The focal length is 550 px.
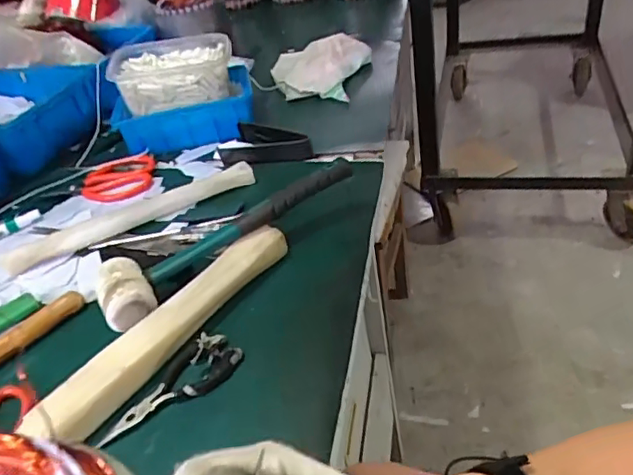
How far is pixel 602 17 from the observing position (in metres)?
2.294

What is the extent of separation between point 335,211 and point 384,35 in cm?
110.1

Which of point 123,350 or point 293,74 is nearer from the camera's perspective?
point 123,350

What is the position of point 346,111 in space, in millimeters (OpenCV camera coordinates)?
(50, -211, 926)

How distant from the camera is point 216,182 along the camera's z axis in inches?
26.51

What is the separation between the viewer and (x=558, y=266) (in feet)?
5.077

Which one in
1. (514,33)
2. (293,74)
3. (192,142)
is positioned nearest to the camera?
(192,142)

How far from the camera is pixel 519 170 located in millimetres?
2059

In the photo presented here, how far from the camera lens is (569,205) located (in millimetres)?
1707

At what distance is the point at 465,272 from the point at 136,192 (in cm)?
112.4

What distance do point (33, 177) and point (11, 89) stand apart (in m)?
0.190

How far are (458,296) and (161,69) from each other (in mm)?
1071

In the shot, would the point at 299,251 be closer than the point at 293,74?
Yes

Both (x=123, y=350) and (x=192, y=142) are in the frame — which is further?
(x=192, y=142)

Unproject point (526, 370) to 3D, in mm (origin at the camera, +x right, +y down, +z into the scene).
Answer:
(501, 319, 1313)

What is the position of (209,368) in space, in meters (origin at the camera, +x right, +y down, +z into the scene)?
(-0.091, 0.112, 0.471)

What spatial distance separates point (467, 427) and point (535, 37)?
72.55 inches

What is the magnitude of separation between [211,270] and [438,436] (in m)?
0.865

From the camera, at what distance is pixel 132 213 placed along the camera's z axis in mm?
661

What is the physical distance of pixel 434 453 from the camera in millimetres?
1165

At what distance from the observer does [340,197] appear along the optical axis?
63.6cm

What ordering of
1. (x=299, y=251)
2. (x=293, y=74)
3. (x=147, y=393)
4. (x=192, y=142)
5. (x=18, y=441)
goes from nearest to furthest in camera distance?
1. (x=18, y=441)
2. (x=147, y=393)
3. (x=299, y=251)
4. (x=192, y=142)
5. (x=293, y=74)

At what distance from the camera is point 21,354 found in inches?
20.28
